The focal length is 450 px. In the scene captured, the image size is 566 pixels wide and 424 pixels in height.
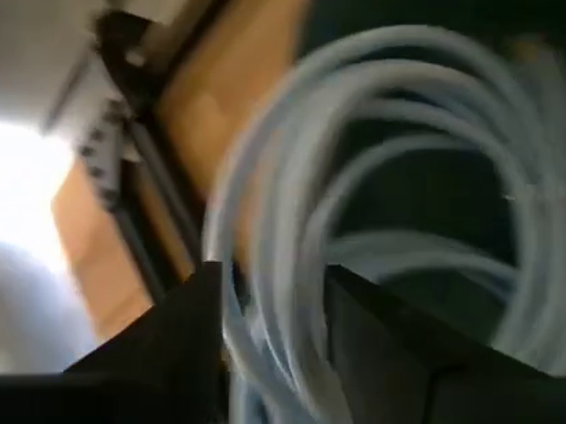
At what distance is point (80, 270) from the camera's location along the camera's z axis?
0.408 metres

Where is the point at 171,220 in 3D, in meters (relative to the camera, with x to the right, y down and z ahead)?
(-0.081, 0.006, 0.317)

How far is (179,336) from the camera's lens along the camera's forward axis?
0.068 m

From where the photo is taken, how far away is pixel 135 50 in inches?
12.64

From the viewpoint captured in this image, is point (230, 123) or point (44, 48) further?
point (44, 48)

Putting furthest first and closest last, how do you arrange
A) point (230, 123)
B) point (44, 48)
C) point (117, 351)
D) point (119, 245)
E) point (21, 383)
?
point (44, 48) → point (119, 245) → point (230, 123) → point (117, 351) → point (21, 383)

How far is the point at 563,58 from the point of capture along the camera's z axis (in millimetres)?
188

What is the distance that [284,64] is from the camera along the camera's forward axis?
0.274 m

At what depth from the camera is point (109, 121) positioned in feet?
1.144

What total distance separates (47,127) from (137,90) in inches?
70.16

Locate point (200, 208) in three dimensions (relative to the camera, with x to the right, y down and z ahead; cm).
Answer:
(-5.9, -0.2, 31.3)

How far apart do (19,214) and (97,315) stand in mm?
1907

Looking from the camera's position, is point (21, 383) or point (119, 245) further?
point (119, 245)

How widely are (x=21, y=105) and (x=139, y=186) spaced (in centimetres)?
197.4

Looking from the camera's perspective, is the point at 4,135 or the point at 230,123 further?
the point at 4,135

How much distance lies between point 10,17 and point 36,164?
72.0 centimetres

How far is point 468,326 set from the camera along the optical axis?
0.198 meters

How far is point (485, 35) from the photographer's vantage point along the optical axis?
198 mm

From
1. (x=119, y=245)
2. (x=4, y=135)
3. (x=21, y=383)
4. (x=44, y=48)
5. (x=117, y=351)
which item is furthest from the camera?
(x=4, y=135)

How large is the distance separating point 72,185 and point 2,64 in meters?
2.077

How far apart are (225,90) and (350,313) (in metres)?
0.240

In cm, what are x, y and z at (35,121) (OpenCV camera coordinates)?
(-110.6, -40.3, 187.0)

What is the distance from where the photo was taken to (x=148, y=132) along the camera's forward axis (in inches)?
12.60
